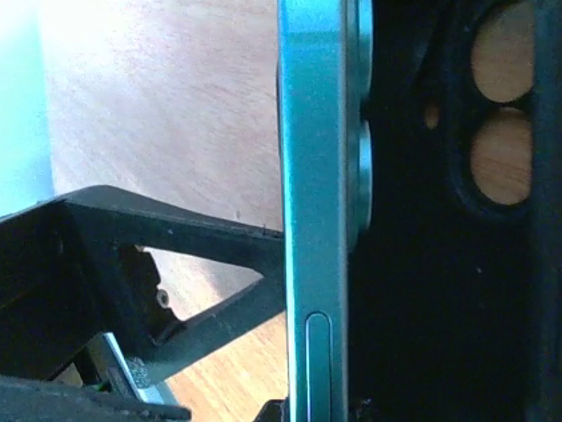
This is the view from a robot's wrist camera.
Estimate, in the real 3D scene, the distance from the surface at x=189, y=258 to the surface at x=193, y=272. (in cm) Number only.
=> 0.7
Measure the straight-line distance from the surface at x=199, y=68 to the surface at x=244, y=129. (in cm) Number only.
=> 4.0
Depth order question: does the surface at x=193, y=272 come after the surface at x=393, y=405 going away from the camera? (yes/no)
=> Yes
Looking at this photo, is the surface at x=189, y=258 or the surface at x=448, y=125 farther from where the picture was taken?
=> surface at x=189, y=258
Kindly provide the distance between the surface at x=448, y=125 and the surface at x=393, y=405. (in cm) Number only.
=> 6.7
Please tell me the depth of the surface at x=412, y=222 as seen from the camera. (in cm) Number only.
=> 10.9
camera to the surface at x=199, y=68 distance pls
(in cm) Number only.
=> 19.7
